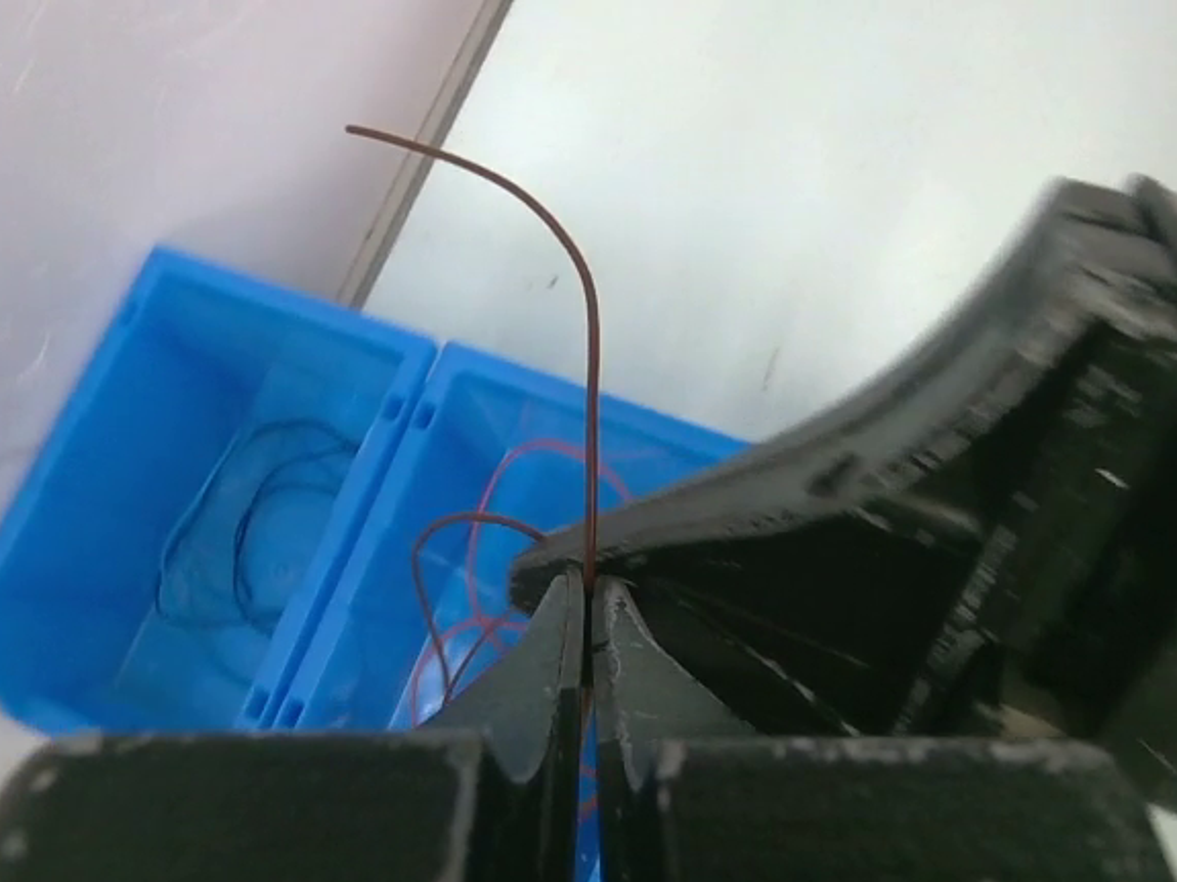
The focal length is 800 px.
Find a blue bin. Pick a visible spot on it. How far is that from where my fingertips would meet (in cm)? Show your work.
Where the fingertips would meet: at (588, 592), depth ≈ 14.9 cm
Blue bin: at (148, 592), depth ≈ 44.1 cm
Ahead = object depth − fingertip depth = 44.1 − 14.9 = 29.2 cm
Right of the fingertips ≈ -24.8 cm
Down from the fingertips ≈ 3.5 cm
Distance = √(ahead² + right² + down²) = √(29.2² + (-24.8)² + 3.5²) = 38.5 cm
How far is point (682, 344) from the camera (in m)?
0.461
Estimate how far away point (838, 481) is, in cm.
11.7
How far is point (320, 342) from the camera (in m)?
0.386
